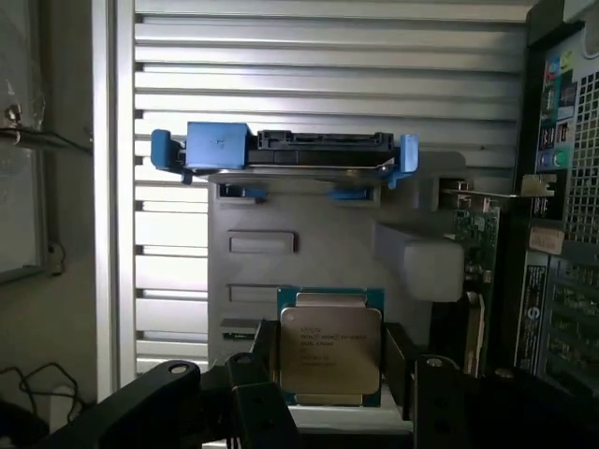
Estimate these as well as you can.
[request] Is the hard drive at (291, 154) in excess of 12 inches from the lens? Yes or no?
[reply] no
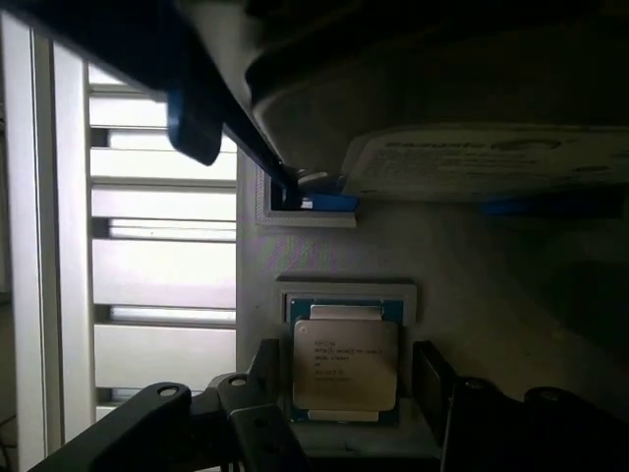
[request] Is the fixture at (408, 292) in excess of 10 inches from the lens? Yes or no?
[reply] no
